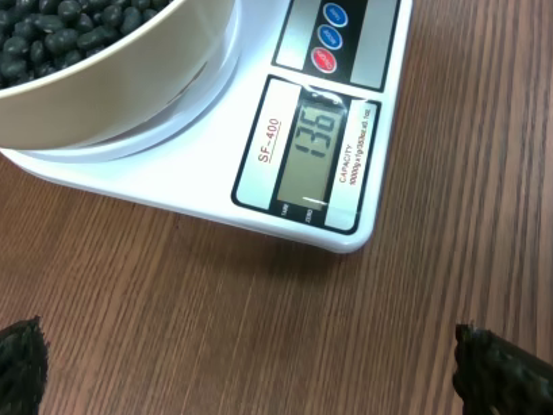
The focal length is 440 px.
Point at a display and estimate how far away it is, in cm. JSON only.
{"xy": [311, 156], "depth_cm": 19.9}
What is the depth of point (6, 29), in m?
0.19
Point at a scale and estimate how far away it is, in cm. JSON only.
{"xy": [257, 157], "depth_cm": 19.8}
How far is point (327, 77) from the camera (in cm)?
21.2
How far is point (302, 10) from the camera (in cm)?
22.5
